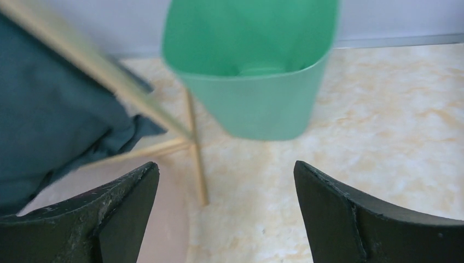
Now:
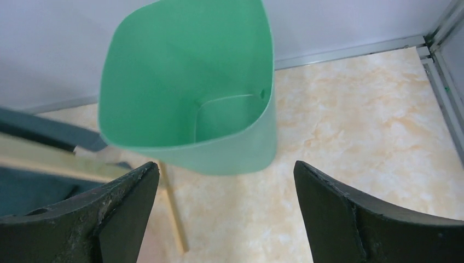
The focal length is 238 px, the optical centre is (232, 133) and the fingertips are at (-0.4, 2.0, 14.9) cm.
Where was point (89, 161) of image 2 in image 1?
[140, 95]
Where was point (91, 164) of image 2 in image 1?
[142, 95]
